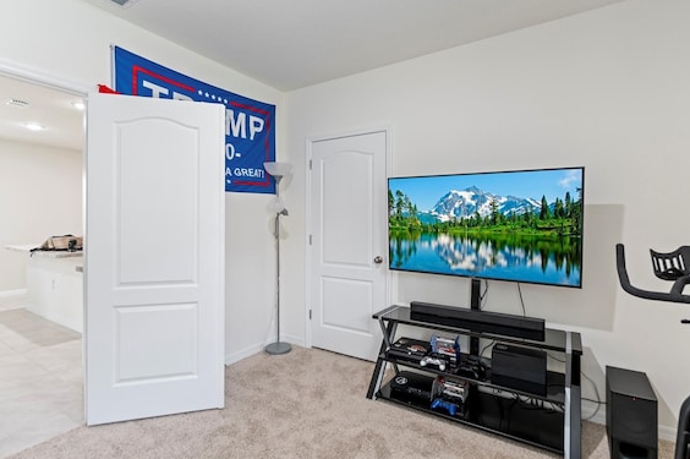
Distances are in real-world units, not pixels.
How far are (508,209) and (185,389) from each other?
2432 millimetres

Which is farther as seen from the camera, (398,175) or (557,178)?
(398,175)

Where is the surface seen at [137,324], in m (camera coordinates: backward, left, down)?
(-2.32, 1.33, 0.61)

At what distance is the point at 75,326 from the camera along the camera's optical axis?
4168 mm

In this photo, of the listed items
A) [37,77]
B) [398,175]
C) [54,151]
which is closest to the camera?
[37,77]

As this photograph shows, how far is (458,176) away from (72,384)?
131 inches

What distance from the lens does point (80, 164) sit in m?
6.79

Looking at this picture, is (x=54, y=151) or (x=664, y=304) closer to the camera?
(x=664, y=304)

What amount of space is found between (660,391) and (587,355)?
381mm

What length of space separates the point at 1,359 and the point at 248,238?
2.45 m

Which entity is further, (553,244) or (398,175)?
(398,175)

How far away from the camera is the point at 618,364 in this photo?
88.2 inches

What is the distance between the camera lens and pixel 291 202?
3693 millimetres

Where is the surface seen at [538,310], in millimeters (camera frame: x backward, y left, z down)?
(-2480, -1334, 553)

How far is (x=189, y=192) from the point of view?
2401mm

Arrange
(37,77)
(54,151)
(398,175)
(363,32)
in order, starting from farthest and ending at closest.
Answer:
1. (54,151)
2. (398,175)
3. (363,32)
4. (37,77)

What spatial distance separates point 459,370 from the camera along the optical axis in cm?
231

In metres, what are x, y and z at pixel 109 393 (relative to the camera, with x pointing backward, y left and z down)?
(-2.27, 1.48, 1.03)

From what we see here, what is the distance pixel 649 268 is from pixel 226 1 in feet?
10.0

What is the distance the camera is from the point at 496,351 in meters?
2.24

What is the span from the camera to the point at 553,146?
2419 millimetres

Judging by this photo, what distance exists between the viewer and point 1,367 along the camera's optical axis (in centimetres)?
309

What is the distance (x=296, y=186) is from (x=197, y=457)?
239 cm
